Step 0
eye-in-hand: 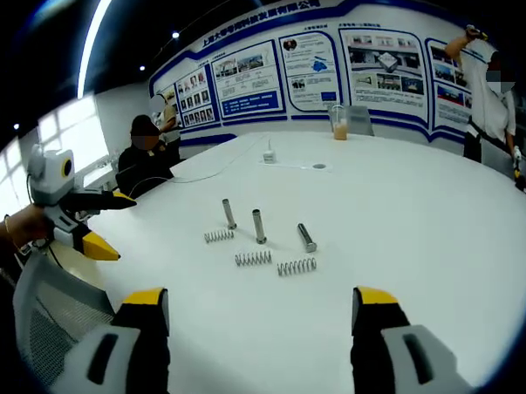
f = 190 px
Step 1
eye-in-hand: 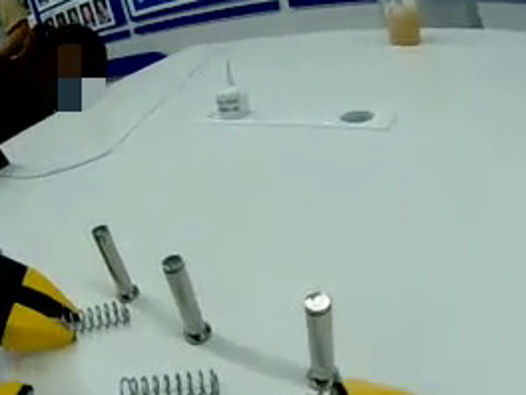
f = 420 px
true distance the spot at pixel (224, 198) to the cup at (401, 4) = 59.4 cm
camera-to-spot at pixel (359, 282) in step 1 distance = 25.8 cm
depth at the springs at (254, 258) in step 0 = 25.3 cm
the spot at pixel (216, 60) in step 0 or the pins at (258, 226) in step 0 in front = the pins at (258, 226) in step 0
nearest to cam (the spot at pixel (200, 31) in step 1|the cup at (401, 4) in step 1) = the cup at (401, 4) in step 1
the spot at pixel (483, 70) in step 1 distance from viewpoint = 57.8 cm
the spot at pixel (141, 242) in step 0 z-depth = 32.5 cm
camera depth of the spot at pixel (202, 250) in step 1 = 31.6 cm
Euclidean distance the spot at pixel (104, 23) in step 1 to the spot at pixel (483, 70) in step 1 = 302.6 cm
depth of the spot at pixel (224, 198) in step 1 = 38.1 cm
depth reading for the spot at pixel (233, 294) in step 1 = 27.0 cm
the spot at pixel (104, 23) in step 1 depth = 289.3 cm
